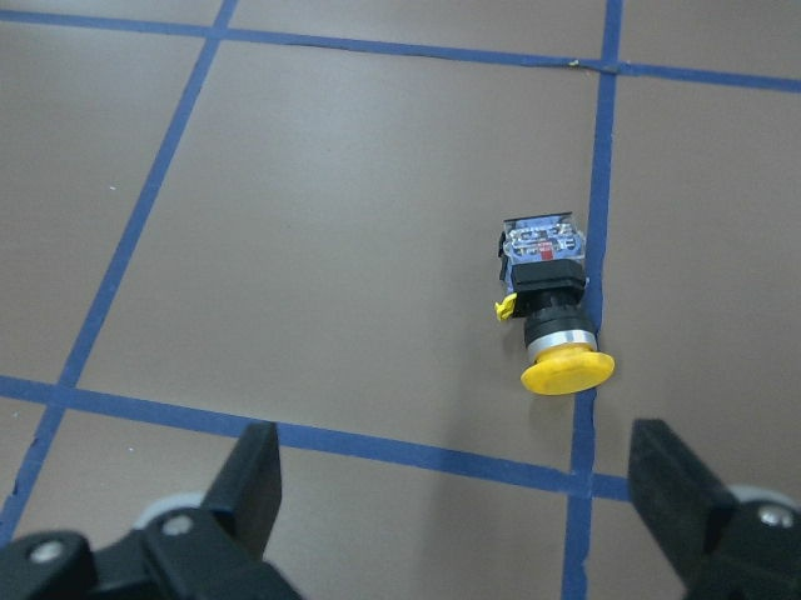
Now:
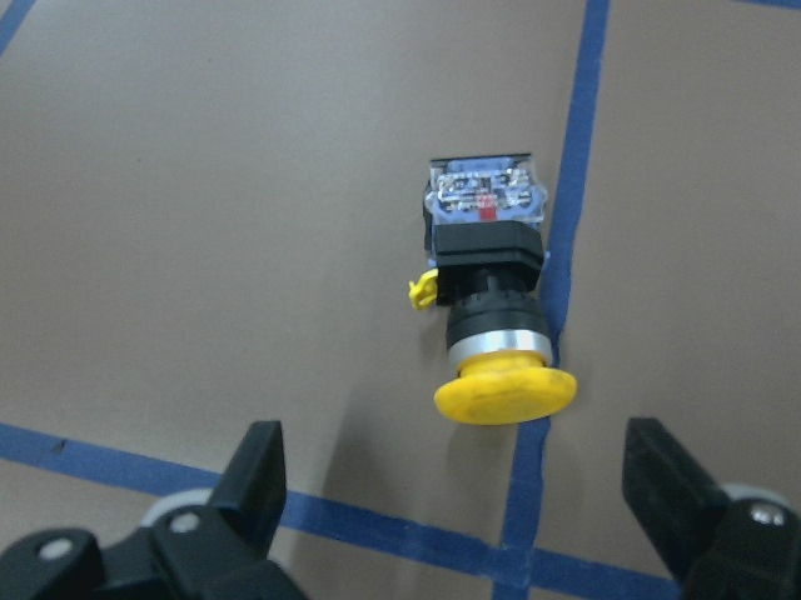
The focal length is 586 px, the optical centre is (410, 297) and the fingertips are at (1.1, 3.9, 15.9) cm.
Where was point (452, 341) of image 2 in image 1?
[530, 340]
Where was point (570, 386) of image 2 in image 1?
[610, 364]
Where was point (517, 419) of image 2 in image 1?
[576, 389]
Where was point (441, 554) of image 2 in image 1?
[531, 480]
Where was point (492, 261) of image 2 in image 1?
[553, 287]
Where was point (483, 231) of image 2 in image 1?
[545, 267]
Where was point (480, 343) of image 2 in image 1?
[550, 340]
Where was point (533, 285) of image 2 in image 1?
[579, 300]
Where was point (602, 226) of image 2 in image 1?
[622, 256]
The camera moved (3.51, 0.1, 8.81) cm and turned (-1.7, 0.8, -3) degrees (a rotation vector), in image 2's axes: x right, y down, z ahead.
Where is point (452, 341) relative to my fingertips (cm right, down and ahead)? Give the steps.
Same point in image 1: (530, 340)
Lens distortion: small
Corrected for the turn = (530, 340) rotated by (1.7, -0.8, 3) degrees = (519, 328)
Disparity in x = 519 − 452 = 67 px
Pixels from centre = 519 − 410 = 109 px
Depth = (focal length × move right − pixels from centre × move ahead) / disparity = (586 × 3.51 − 109 × 8.81) / 67 = (2056.86 − 960.29) / 67 = 1096.57 / 67 = 16.4 cm
Right of the camera = (x − centre x) × depth / focal length = (452 − 410) × 16.4 / 586 = 1.2 cm
Down from the camera = (y − centre y) × depth / focal length = (341 − 297) × 16.4 / 586 = 1.2 cm
Offset = (right, down, depth) − fingertips = (1.2, 1.2, 16.4) − (1.1, 3.9, 15.9) = (0.1, -2.7, 0.5) cm
Between the fingers? no
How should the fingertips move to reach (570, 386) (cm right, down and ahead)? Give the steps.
Same point in image 1: (610, 364)
Lens distortion: small
Corrected for the turn = (610, 364) rotated by (1.7, -0.8, 3) degrees = (597, 356)
Disparity in y = 356 − 386 = -30 px
Pixels from centre = 356 − 297 = 59 px
Depth = (focal length × move down − pixels from centre × move ahead) / disparity = (586 × 0.1 − 59 × 8.81) / (-30) = (58.6 − 519.79) / (-30) = -461.19 / (-30) = 15.4 cm
Right of the camera = (x − centre x) × depth / focal length = (570 − 410) × 15.4 / 586 = 4.2 cm
Down from the camera = (y − centre y) × depth / focal length = (386 − 297) × 15.4 / 586 = 2.3 cm
Offset = (right, down, depth) − fingertips = (4.2, 2.3, 15.4) − (1.1, 3.9, 15.9) = (3.1, -1.6, -0.5) cm
Between the fingers? maybe
